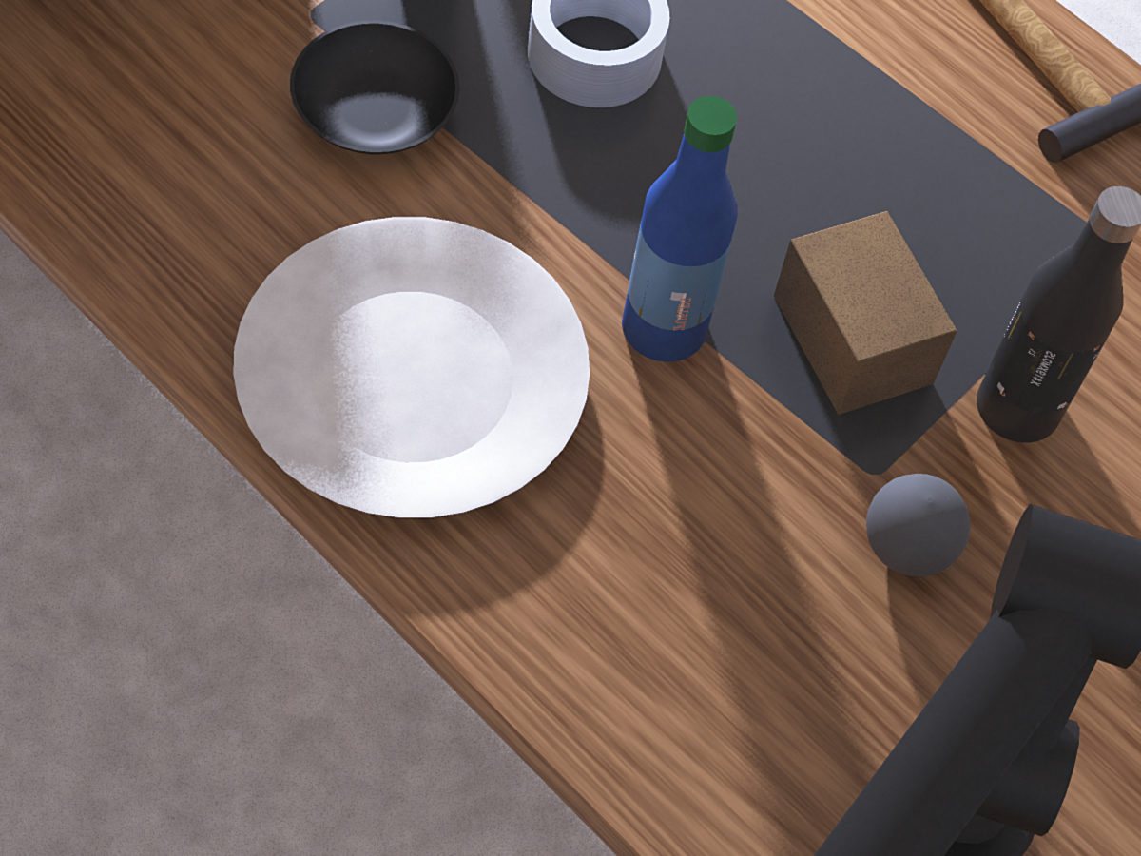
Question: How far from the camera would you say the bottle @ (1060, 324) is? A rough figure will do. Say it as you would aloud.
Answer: one hundred thirty-three centimetres

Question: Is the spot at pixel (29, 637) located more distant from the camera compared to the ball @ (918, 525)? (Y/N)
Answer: Y

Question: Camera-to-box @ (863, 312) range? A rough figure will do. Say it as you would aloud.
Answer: one hundred forty centimetres

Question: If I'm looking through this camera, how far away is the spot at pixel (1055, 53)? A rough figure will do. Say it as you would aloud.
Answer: one hundred fifty-nine centimetres

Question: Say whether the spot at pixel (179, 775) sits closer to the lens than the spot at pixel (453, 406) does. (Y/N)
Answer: N

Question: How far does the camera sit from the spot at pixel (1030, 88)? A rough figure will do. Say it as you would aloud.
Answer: one hundred sixty-one centimetres

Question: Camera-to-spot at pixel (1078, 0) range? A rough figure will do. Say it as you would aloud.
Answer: two hundred eighty-nine centimetres

